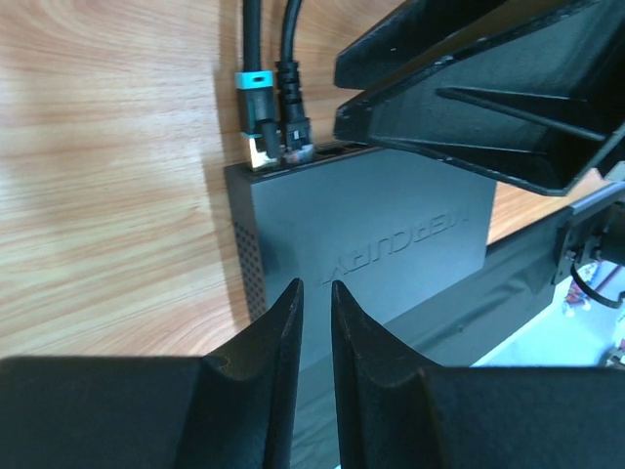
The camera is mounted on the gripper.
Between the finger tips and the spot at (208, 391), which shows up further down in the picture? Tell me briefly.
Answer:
The spot at (208, 391) is further down in the picture.
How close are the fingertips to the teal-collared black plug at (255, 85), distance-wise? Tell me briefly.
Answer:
Looks like 3.1 inches.
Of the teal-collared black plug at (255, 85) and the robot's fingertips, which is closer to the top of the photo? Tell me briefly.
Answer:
The teal-collared black plug at (255, 85) is closer to the top edge than the robot's fingertips.
